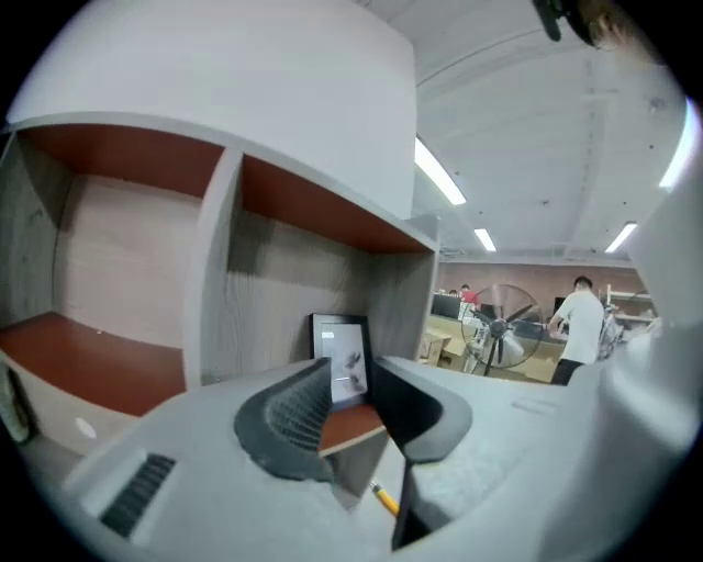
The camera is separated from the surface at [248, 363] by 207 mm.
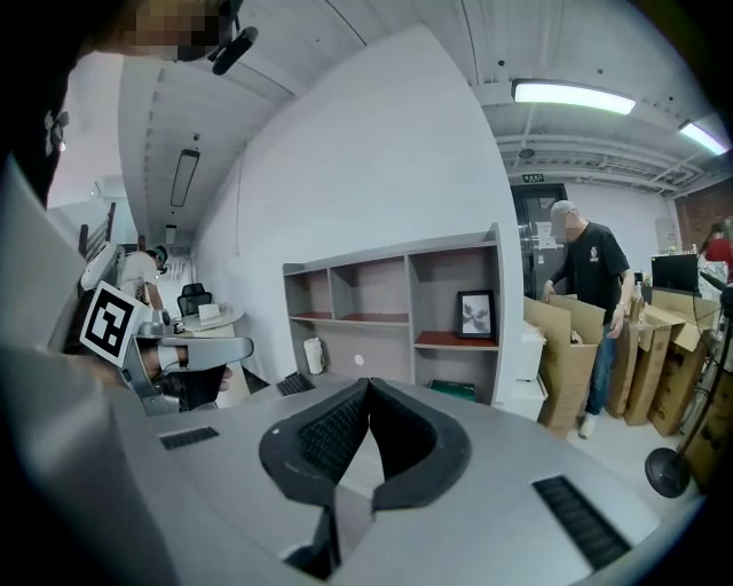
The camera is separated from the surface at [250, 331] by 1396 mm.
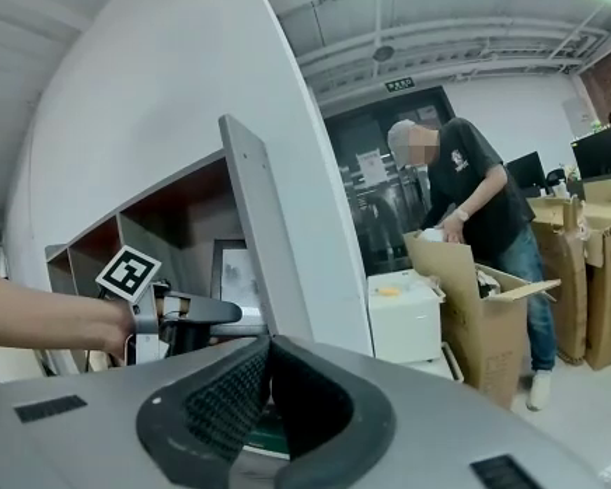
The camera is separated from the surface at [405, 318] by 742 mm.
